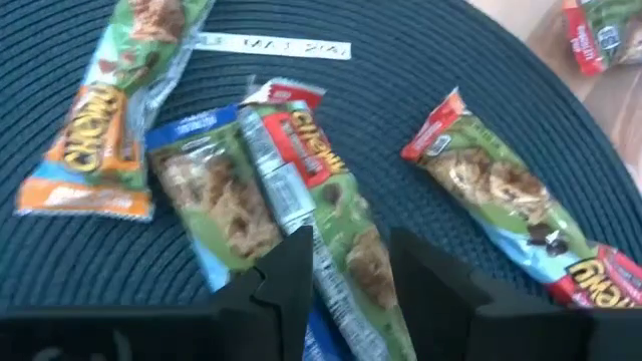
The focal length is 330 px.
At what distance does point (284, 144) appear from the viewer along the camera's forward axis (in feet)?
0.392

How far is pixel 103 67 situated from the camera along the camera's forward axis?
122mm

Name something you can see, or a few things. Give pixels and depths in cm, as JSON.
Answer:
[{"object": "red-wrapped bar", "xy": [331, 217], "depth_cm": 11.5}]

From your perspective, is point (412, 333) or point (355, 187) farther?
point (355, 187)

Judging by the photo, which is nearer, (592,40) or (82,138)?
(82,138)

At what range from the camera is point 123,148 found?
11.9cm

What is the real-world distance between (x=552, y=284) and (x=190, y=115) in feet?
0.537

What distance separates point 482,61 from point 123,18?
0.161m

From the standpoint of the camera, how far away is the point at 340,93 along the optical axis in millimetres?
149

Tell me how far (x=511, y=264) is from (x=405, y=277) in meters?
0.075

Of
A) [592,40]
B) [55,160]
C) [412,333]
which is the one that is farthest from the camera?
[592,40]

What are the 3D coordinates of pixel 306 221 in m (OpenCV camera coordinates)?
(-0.005, 0.013, 0.114)

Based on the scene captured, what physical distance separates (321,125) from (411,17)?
0.076 meters

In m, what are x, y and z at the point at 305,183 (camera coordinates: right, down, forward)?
(-0.006, 0.000, 0.117)

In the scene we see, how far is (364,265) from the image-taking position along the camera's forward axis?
0.112 metres

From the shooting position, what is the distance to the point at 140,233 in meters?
0.124

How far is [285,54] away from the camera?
0.150m

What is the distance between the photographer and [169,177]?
11.8cm
